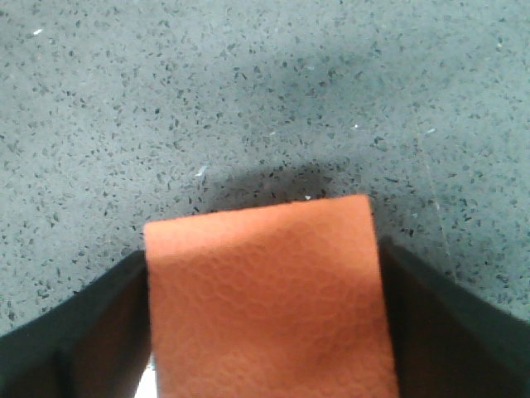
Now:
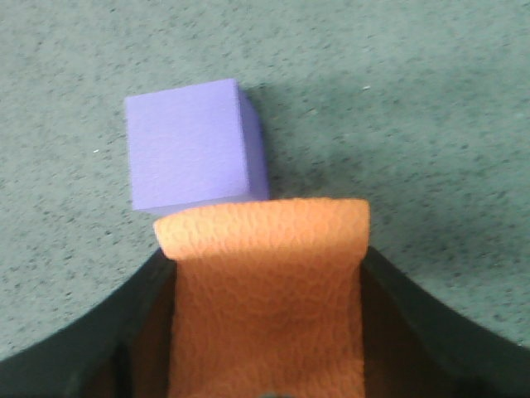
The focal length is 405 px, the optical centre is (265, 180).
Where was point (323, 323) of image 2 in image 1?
moved
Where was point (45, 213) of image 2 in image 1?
out of view
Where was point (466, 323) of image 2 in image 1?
on the gripper
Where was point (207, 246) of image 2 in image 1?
moved
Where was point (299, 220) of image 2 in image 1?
moved
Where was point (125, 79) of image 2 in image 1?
out of view
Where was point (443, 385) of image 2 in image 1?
on the gripper
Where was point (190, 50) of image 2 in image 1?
out of view
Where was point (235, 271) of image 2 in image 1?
moved
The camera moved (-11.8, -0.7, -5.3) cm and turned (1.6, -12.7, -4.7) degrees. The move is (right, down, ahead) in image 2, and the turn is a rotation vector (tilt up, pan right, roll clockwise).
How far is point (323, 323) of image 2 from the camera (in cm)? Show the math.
Match in image 1: it moved, so can't triangulate
Estimated depth: about 10.3 cm
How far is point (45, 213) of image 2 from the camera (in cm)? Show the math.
Match in image 1: out of view, so can't triangulate
Estimated depth: about 27.8 cm
